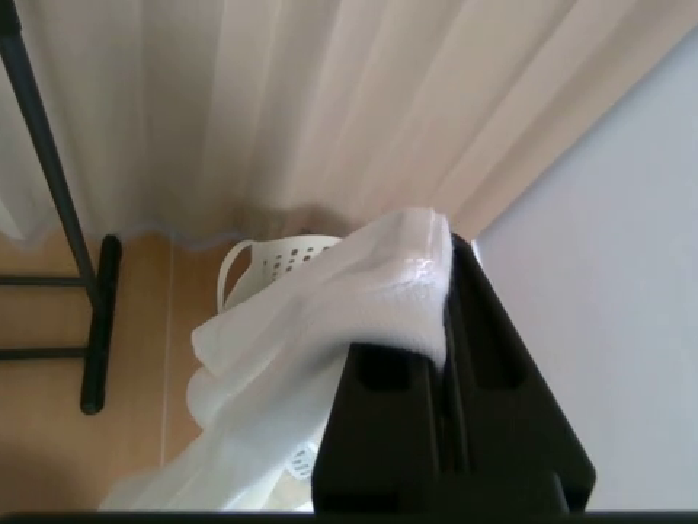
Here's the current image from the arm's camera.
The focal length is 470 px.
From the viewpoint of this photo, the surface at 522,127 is 100.0cm away.
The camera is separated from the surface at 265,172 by 105.8cm.
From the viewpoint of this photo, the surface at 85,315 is 110.2cm away.
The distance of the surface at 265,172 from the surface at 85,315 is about 51.3cm.
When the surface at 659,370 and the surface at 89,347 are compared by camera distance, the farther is the surface at 89,347.
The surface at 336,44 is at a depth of 74.1cm.
